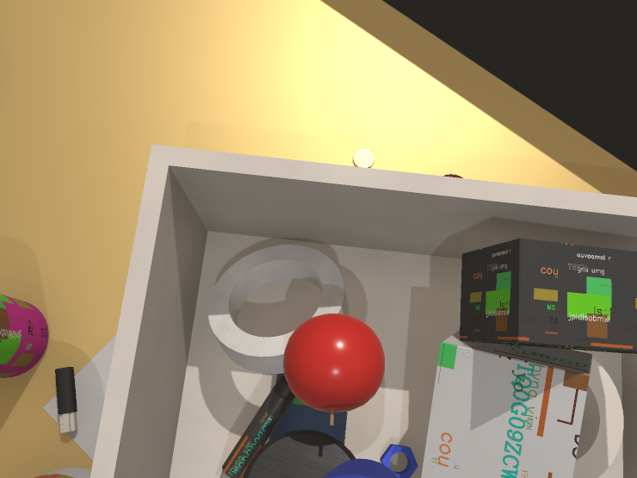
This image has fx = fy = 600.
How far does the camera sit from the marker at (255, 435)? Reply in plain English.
It's about 44.3 cm away.
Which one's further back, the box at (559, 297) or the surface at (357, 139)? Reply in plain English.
That would be the surface at (357, 139).
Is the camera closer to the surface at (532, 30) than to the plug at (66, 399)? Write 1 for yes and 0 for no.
0
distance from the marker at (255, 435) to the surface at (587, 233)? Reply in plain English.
It comes to 28.0 cm.
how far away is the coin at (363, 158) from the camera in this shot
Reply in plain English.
Estimated at 56.4 cm.
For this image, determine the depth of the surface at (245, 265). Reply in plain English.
Somewhere near 49.9 cm.
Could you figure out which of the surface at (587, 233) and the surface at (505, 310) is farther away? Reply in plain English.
The surface at (587, 233), I'd say.
